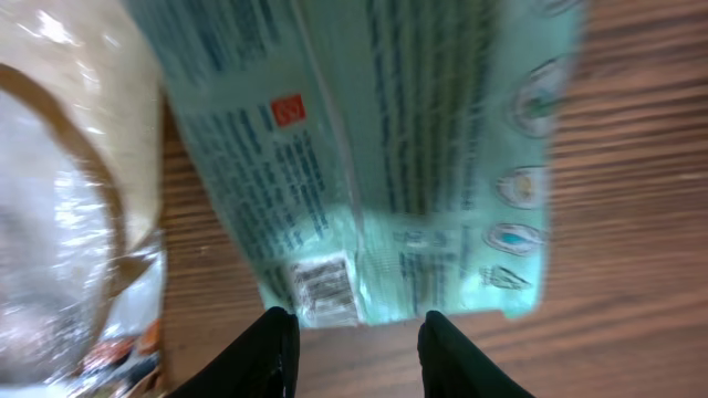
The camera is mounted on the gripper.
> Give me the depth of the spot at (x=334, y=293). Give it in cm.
10.4 cm.
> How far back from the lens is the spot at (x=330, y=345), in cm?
13.7 cm.
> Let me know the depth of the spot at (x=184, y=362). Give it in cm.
14.1 cm.
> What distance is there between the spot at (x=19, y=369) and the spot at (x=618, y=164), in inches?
6.5 in.
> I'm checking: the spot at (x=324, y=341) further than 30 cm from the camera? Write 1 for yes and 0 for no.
0
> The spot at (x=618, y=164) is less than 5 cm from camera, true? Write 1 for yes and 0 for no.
0
